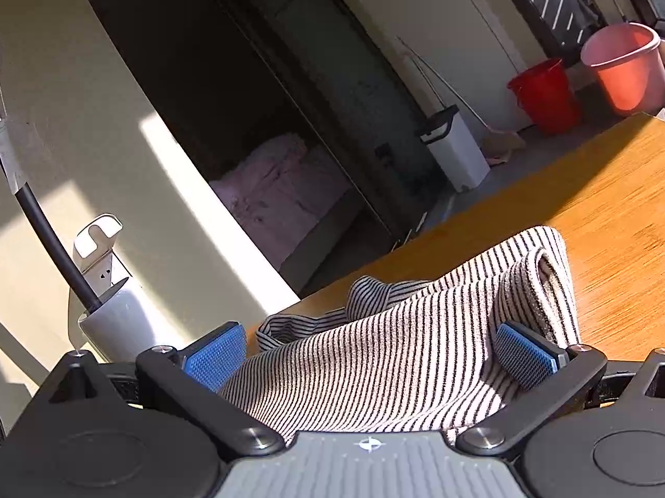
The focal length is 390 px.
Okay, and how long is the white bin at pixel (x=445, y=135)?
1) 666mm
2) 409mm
2) 409mm
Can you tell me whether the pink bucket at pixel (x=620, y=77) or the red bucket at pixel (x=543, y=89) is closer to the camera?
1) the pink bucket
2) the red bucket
1) the pink bucket
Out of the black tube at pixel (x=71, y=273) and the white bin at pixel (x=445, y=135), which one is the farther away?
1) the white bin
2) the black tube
1) the white bin
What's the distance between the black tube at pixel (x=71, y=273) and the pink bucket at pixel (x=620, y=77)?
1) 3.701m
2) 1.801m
2) 1.801m
